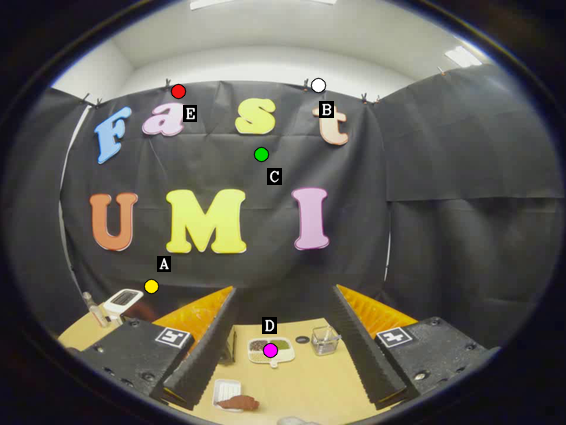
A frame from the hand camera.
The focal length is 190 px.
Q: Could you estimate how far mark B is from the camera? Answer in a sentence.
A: The photo places mark B at a depth of 33.8 inches.
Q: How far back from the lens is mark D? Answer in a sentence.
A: Measured from the camera, mark D is 19.2 inches away.
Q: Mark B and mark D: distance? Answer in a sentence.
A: The distance from mark B to mark D is 58.1 inches.
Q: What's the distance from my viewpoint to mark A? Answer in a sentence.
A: The camera is separated from mark A by 25.3 inches.
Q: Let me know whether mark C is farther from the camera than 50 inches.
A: no
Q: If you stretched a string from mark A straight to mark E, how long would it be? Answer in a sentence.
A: The straight-line distance between mark A and mark E is 46.0 inches.
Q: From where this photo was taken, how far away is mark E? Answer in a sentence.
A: The range from the camera to mark E is 28.3 inches.
